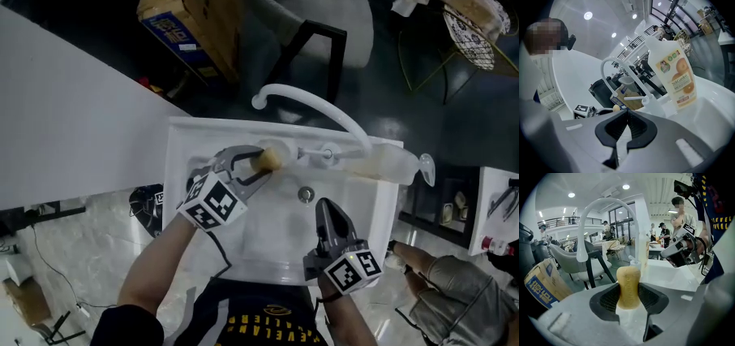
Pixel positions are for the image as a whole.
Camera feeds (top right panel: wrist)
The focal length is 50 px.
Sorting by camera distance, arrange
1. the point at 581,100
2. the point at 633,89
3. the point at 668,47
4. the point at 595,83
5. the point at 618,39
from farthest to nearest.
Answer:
1. the point at 618,39
2. the point at 595,83
3. the point at 633,89
4. the point at 581,100
5. the point at 668,47

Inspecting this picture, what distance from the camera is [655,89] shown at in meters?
0.458

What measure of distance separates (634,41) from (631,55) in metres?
1.643

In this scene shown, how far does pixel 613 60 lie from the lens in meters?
0.167

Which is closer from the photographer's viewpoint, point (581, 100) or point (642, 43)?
point (581, 100)

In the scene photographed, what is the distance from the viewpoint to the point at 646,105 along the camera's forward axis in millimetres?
173

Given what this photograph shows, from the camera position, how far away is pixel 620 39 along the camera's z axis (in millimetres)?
4223

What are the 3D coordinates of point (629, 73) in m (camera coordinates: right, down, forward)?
(0.006, -0.036, 0.162)

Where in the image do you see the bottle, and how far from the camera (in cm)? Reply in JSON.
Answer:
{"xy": [675, 76], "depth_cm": 10.4}

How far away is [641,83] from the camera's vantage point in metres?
0.168

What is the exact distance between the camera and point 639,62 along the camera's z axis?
16.900ft

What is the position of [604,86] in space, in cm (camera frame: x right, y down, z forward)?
(-42.9, 3.7, 86.2)

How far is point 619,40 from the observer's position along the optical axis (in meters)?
4.243

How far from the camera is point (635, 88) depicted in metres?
0.523

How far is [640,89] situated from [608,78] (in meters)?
0.787

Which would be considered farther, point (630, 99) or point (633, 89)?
point (633, 89)

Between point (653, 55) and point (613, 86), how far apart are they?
1014 millimetres

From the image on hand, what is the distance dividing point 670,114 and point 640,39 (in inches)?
246.16
